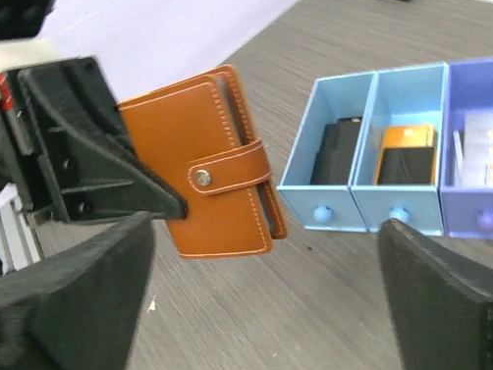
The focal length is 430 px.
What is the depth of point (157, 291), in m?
0.495
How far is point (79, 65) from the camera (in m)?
0.269
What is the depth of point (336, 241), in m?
0.446
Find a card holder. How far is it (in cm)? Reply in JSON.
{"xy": [196, 142], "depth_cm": 23.3}
